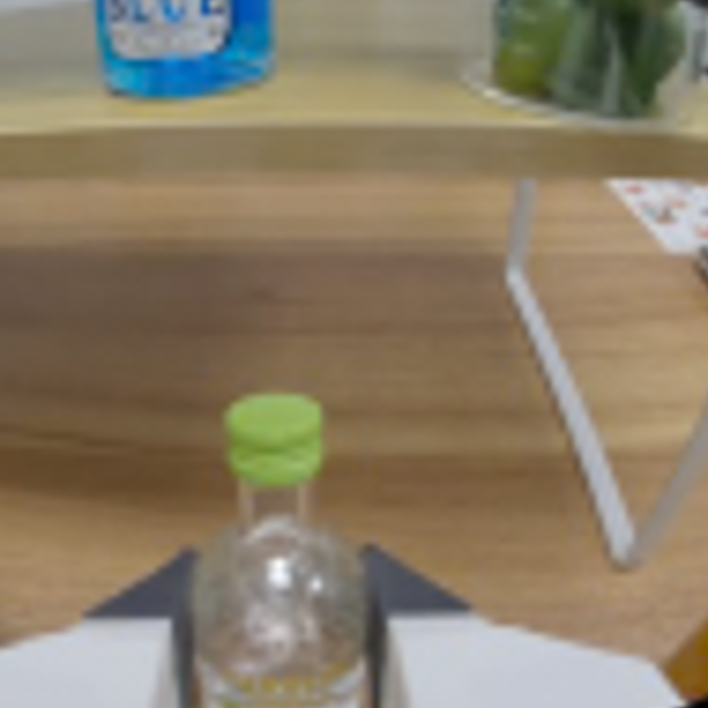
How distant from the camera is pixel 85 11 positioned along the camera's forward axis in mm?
227

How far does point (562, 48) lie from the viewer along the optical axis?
11.0cm

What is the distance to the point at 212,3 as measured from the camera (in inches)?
4.31

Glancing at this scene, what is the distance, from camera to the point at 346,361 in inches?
12.18

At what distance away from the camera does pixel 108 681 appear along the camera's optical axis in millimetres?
79

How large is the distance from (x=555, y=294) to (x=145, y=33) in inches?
11.67

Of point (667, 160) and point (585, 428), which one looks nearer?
point (667, 160)

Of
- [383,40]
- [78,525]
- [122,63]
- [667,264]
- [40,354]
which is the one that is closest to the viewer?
[122,63]

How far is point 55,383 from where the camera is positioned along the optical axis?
0.284 m

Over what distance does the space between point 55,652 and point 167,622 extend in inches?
0.85

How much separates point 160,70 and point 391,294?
249 mm

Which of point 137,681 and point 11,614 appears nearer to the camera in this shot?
point 137,681

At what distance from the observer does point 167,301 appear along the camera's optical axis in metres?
0.342

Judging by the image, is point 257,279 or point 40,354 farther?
point 257,279

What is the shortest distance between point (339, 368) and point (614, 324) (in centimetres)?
15.5

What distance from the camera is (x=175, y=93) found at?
12.0 cm

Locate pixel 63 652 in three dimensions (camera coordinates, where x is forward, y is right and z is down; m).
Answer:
(0.084, -0.041, 0.047)

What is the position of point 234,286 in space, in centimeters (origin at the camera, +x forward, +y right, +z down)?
(35.7, -6.6, -3.7)

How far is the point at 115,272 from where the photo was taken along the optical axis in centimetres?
36.4

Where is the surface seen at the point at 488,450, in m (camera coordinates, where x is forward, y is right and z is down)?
(0.266, 0.056, 0.041)

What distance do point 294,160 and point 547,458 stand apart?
0.629ft

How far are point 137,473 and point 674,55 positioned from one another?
0.756 feet

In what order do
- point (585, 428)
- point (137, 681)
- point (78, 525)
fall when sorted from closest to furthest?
point (137, 681) < point (78, 525) < point (585, 428)
